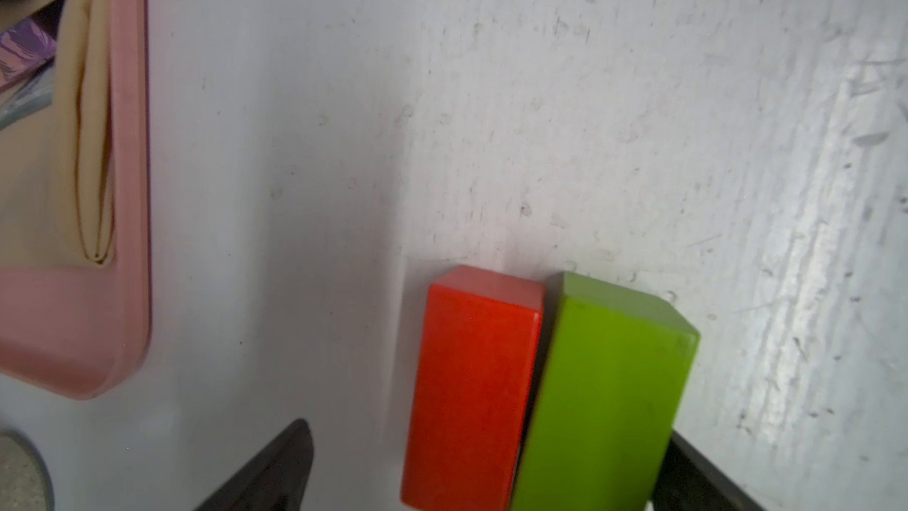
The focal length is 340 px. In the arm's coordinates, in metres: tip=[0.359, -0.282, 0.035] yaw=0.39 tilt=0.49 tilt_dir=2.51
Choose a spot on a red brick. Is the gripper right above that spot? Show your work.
Red brick: at (473, 400)
Spot straight below the gripper: (475, 432)
Error right in the picture ≈ 0.002 m
Error up in the picture ≈ 0.012 m
Picture right, in the arm's axes = (cos(yaw), sin(yaw)) = (cos(0.39), sin(0.39)) = (0.925, 0.380)
Picture up, in the arm's axes = (-sin(yaw), cos(yaw)) = (-0.380, 0.925)
Move = error right × picture right + error up × picture up = 0.002 × (0.925, 0.380) + 0.012 × (-0.380, 0.925) = (-0.003, 0.012) m
Goal = tip + move = (0.359, -0.282) + (-0.003, 0.012) = (0.356, -0.270) m
Distance to move = √((-0.003)² + 0.012²) = 0.012 m
Lined up (within 0.02 m)? 0.012 < 0.02, so yes
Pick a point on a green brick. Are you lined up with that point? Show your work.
Green brick: at (601, 415)
Spot straight below the gripper: (475, 432)
Error right in the picture ≈ 0.032 m
Error up in the picture ≈ 0.013 m
Picture right, in the arm's axes = (cos(yaw), sin(yaw)) = (cos(0.39), sin(0.39)) = (0.925, 0.380)
Picture up, in the arm's axes = (-sin(yaw), cos(yaw)) = (-0.380, 0.925)
Move = error right × picture right + error up × picture up = 0.032 × (0.925, 0.380) + 0.013 × (-0.380, 0.925) = (0.025, 0.024) m
Goal = tip + move = (0.359, -0.282) + (0.025, 0.024) = (0.384, -0.258) m
Distance to move = √(0.025² + 0.024²) = 0.035 m
Lined up (within 0.02 m)? 0.035 ≥ 0.02, so no
